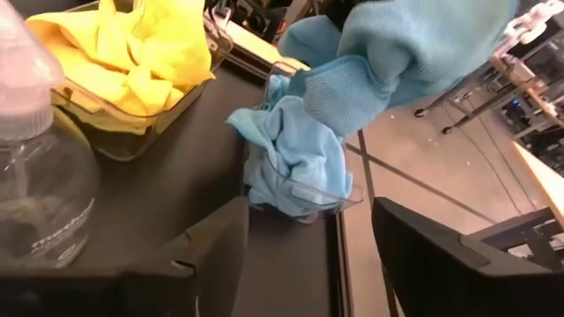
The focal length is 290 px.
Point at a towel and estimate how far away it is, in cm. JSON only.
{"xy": [298, 179], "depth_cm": 37.7}
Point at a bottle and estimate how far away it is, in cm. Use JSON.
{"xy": [48, 162], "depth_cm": 16.3}
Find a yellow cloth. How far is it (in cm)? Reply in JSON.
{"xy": [134, 55], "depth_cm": 32.0}
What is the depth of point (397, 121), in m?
3.006
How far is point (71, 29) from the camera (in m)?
0.296
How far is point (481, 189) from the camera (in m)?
3.230
